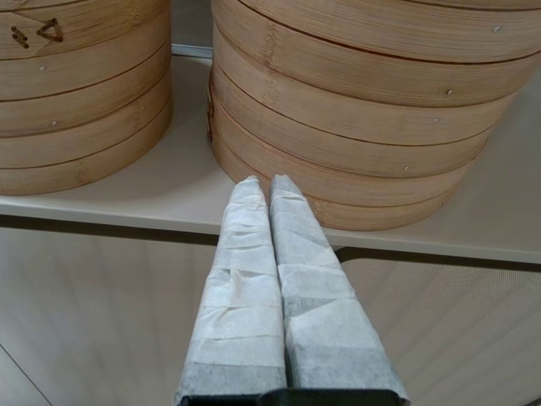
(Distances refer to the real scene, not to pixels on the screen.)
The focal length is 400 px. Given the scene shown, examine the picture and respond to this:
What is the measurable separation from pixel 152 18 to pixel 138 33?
1.8 centimetres

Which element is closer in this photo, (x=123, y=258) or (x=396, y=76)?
(x=396, y=76)

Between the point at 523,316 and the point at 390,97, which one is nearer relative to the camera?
the point at 390,97

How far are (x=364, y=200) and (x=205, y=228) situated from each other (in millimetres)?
127

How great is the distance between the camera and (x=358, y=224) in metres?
0.328

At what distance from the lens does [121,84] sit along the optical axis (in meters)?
0.310

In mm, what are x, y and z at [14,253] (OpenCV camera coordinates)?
(-237, 47, 351)

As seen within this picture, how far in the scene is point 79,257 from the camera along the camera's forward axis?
1.162 feet

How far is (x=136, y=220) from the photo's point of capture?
32.5 cm

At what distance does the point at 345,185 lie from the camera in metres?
0.300

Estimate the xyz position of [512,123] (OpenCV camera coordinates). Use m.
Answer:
(0.269, -0.089, 0.476)

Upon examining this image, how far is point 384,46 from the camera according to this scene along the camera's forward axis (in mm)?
230

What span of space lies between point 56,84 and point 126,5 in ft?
0.243

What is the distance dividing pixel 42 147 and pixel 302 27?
21.3 centimetres

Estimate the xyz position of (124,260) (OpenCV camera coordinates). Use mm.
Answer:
(-133, 53, 356)

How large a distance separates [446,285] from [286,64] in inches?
10.18

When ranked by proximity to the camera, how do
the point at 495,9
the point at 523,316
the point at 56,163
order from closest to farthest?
the point at 495,9 < the point at 56,163 < the point at 523,316

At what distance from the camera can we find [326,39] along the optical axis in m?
0.236

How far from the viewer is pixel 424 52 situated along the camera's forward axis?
232 millimetres

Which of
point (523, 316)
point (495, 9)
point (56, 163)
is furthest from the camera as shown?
point (523, 316)

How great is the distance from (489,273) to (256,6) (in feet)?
0.996

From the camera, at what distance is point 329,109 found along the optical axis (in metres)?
0.264

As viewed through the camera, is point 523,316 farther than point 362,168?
Yes
